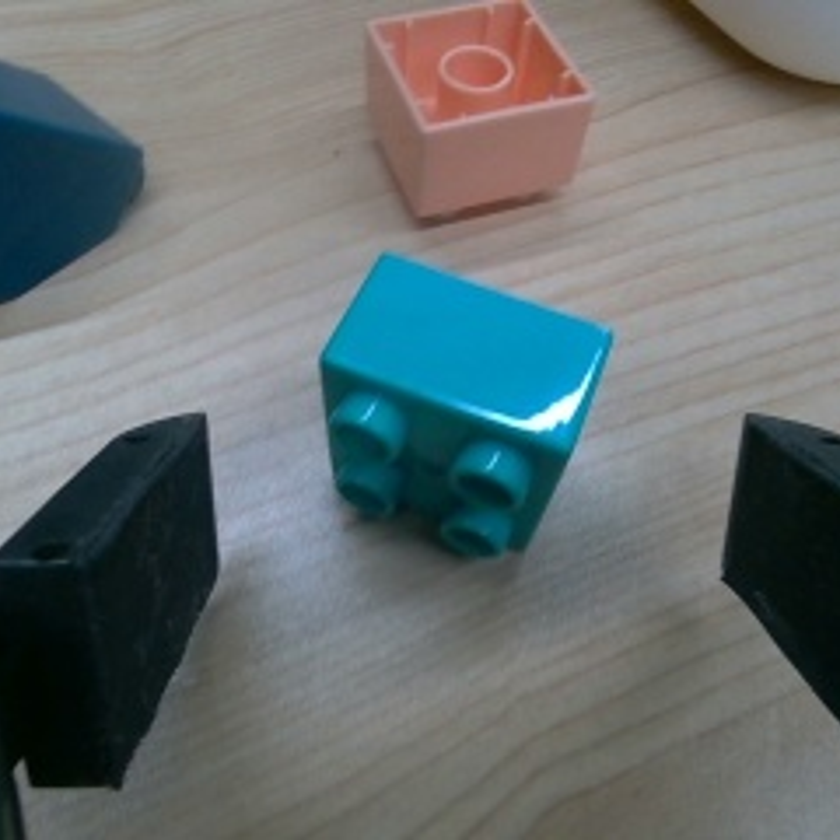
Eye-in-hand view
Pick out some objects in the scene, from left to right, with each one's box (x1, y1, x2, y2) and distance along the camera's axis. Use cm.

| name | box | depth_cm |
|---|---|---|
| teal toy block | [318, 256, 612, 556] | 8.8 |
| pink toy block | [368, 0, 595, 217] | 13.3 |

